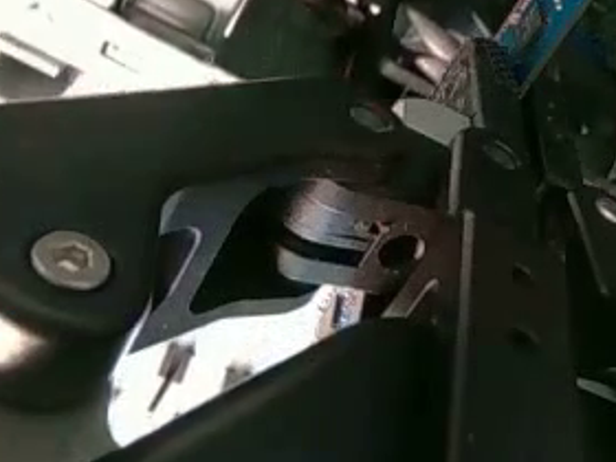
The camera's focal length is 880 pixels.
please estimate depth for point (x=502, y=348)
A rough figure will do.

8 cm

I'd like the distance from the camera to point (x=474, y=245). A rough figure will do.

10 cm

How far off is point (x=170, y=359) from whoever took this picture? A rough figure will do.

50 cm

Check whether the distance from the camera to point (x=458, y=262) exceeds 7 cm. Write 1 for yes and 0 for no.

1

